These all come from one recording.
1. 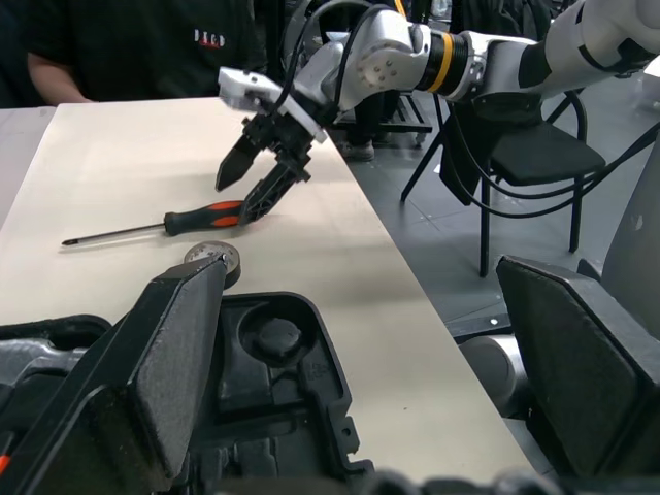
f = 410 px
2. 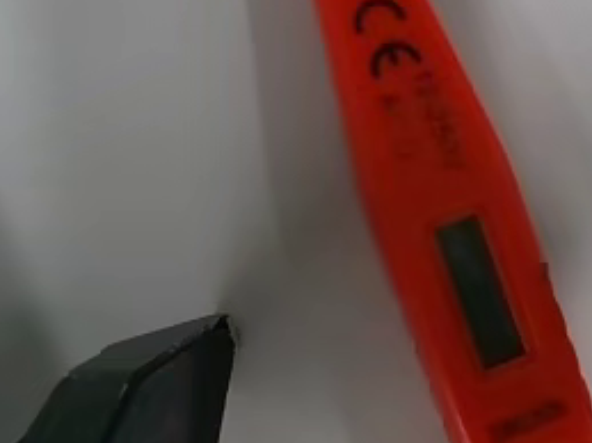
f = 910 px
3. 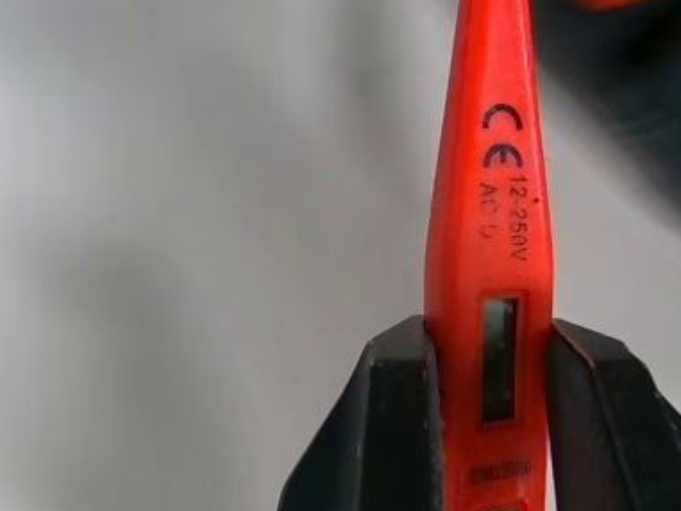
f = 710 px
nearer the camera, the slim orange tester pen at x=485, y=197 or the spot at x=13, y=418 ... slim orange tester pen at x=485, y=197
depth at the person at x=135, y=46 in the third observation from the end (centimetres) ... 83
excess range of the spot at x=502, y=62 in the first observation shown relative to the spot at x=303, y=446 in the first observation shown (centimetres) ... 12
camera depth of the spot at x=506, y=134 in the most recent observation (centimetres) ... 9
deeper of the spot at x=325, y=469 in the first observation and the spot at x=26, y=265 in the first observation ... spot at x=26, y=265 in the first observation
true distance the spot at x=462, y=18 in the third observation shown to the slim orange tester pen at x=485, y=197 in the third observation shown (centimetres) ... 2
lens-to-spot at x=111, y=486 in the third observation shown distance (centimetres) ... 14
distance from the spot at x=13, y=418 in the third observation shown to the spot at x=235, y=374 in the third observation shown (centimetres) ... 4
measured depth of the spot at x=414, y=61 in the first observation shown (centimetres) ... 36
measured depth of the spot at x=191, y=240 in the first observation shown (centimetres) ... 40
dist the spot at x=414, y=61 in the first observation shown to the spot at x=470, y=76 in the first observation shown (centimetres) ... 6
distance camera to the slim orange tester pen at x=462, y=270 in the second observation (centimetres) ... 10
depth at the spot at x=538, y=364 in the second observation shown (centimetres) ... 10
